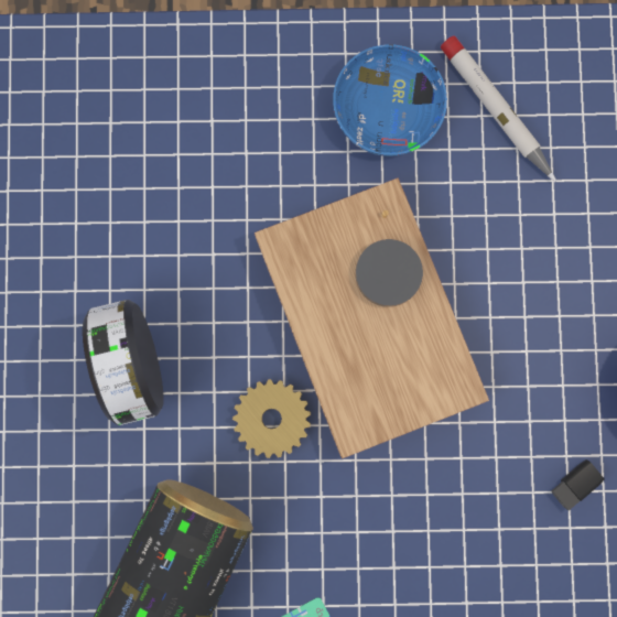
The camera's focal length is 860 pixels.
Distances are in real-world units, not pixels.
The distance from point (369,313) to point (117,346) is 18.2cm.
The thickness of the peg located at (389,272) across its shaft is 4.8cm.
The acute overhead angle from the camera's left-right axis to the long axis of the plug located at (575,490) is 40°.
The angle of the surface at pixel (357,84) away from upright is 59°.
